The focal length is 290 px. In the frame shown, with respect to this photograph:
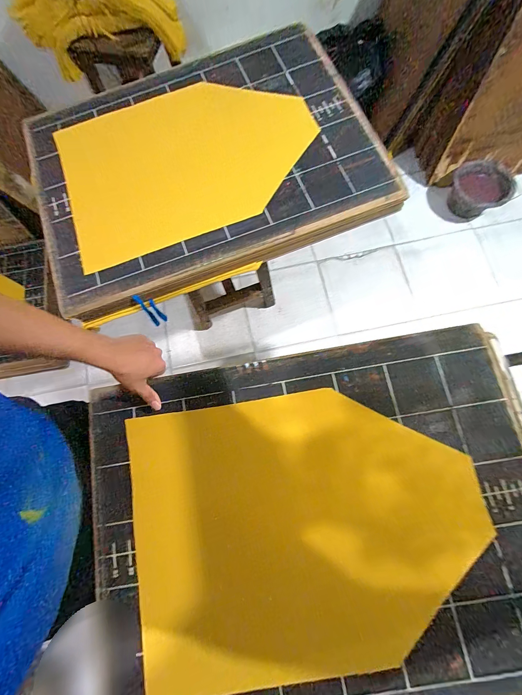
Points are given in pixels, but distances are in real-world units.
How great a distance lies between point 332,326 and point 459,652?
106.4cm

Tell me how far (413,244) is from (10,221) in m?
1.944

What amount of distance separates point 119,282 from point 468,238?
5.857 feet

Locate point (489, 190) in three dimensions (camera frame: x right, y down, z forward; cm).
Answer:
(113.4, -80.1, 153.8)

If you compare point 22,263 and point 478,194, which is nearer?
point 22,263

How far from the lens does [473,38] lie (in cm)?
123.4

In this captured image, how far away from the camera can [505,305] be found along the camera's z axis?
59.95 inches

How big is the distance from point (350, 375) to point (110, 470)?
495mm

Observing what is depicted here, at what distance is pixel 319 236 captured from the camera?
678 mm

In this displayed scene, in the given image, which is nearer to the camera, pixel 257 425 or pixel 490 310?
pixel 257 425

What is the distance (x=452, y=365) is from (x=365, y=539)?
1.166 ft

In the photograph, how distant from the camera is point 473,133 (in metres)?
1.410

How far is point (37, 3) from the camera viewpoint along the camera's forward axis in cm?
94.8

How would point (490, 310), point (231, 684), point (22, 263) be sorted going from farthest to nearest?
point (490, 310) > point (22, 263) > point (231, 684)

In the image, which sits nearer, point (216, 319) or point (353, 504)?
point (353, 504)

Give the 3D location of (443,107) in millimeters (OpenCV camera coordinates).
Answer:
(898, -1205, 1486)

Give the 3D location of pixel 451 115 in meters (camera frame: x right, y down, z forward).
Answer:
(0.948, -1.179, 1.509)

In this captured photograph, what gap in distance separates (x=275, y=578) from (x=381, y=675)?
0.206 meters

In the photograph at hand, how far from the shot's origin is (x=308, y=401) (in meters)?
0.582

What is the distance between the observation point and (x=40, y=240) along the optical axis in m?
1.310

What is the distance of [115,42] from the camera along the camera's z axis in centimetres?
105.0

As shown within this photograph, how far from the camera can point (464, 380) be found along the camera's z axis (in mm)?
589

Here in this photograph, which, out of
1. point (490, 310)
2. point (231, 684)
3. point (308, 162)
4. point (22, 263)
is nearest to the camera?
point (231, 684)
